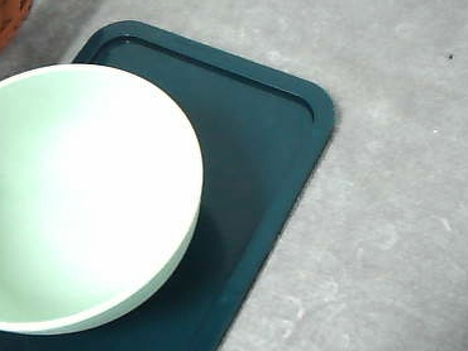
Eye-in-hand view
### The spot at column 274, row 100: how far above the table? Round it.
approximately 0 cm

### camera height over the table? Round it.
approximately 27 cm

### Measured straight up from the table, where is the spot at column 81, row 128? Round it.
approximately 3 cm

